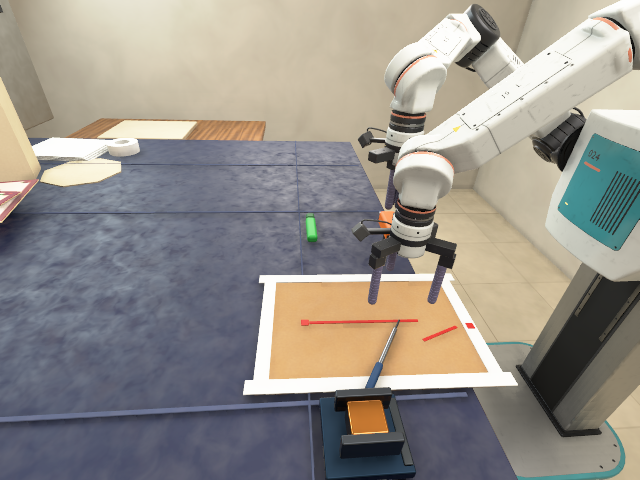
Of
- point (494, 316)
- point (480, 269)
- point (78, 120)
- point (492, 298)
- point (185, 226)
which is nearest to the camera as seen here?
point (185, 226)

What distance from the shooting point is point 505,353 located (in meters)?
1.337

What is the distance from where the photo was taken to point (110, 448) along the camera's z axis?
0.547m

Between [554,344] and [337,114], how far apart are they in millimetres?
2302

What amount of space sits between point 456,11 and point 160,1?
212.6cm

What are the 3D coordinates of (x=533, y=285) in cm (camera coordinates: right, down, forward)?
(135.1, 28.8, 210.2)

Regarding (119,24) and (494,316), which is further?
(119,24)

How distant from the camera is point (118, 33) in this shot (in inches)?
93.77

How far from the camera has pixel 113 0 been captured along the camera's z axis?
2.277m

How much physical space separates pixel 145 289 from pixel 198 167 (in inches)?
33.55

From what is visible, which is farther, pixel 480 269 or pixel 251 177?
pixel 480 269

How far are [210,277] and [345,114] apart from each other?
7.520 ft

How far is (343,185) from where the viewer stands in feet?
4.773

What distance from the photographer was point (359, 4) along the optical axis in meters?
2.398

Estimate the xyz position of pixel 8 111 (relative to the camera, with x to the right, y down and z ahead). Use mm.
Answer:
(-1201, -496, 1281)

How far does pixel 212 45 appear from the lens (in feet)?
8.094

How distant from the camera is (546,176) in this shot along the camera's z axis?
2356mm

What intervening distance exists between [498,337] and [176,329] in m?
1.627

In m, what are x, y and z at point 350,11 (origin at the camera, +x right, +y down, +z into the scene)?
(0.222, -1.663, 2.417)

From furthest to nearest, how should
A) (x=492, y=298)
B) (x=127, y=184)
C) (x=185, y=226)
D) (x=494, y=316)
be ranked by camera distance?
(x=492, y=298)
(x=494, y=316)
(x=127, y=184)
(x=185, y=226)

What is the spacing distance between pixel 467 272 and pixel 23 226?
2248 mm

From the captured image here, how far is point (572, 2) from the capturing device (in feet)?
6.960

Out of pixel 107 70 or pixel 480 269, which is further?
pixel 107 70
